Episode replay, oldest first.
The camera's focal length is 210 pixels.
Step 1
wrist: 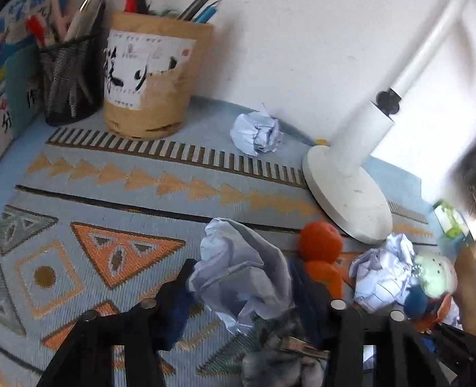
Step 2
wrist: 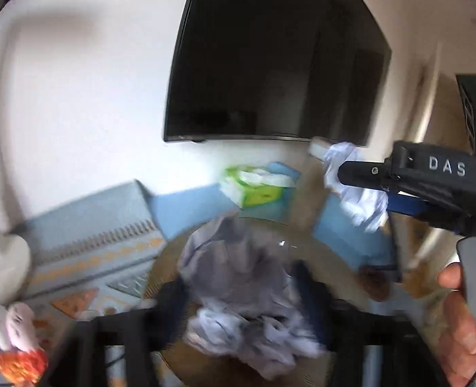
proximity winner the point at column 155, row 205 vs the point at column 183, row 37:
the point at column 183, row 37
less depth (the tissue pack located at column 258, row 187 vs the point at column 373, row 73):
the tissue pack located at column 258, row 187
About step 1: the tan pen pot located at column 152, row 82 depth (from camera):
5.8 inches
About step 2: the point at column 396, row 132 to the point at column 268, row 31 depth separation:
48.5 inches
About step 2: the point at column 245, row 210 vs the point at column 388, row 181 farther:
the point at column 245, row 210
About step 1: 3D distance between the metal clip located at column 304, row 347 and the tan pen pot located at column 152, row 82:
9.0 inches
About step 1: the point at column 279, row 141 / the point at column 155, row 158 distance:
5.5 inches
